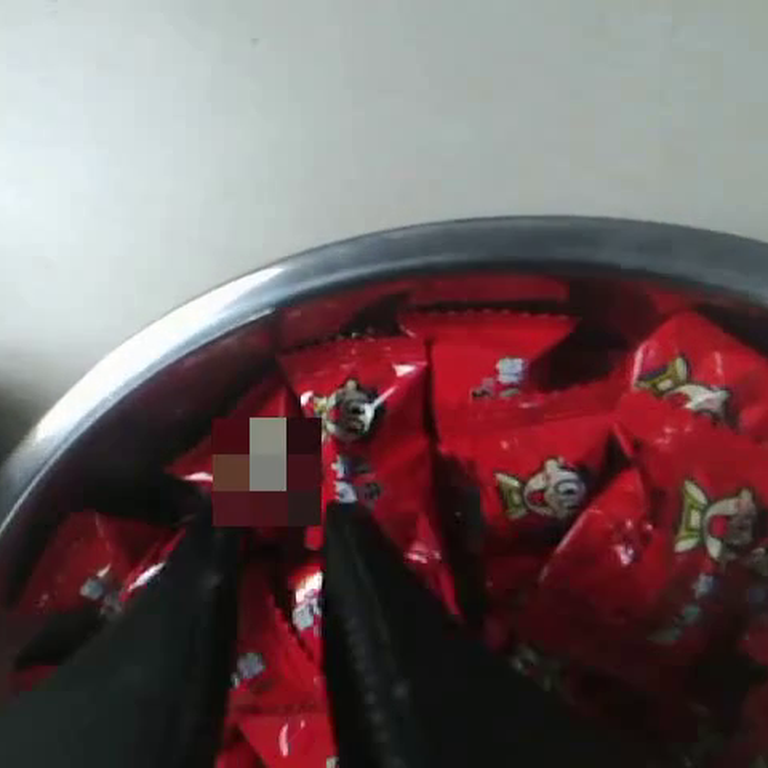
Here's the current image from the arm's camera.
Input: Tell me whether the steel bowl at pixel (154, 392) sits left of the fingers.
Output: Yes.
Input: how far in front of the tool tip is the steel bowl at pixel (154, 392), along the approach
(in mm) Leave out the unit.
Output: 29
